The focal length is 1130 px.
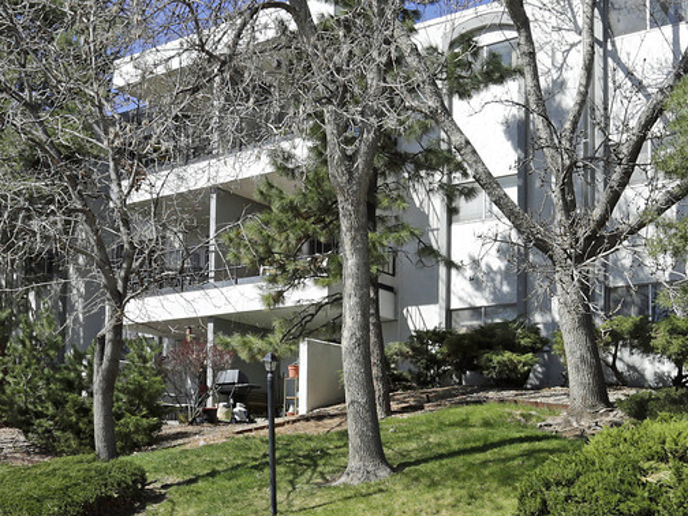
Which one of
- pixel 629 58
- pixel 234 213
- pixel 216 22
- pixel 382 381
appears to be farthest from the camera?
pixel 234 213

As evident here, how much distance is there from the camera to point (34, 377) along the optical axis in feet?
69.0

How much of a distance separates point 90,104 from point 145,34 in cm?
208

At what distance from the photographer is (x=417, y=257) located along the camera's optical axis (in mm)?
25033

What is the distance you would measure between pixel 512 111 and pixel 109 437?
40.3 ft

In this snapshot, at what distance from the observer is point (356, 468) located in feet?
45.5

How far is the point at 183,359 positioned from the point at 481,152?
8.36 meters

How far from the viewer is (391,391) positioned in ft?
75.6

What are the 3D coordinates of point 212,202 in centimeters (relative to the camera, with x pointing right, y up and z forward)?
(-329, 139, 2805)

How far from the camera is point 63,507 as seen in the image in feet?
43.9

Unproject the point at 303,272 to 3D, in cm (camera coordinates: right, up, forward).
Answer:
(-78, -27, 2188)

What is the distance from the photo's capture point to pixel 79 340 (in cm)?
3083

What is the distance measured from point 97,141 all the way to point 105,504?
5.44m

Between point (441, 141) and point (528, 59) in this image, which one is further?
point (441, 141)

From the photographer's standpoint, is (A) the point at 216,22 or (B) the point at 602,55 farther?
(B) the point at 602,55

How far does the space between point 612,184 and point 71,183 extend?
7.56 meters

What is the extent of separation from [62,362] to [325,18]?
972 cm

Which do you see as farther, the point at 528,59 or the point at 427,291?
the point at 427,291

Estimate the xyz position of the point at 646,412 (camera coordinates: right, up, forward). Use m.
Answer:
(3.84, -1.96, 14.53)

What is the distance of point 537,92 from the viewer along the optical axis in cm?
1616

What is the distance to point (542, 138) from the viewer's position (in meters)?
17.9

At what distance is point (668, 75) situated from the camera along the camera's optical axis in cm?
1670

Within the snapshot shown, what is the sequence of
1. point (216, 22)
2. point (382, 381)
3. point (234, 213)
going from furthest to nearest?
point (234, 213)
point (382, 381)
point (216, 22)
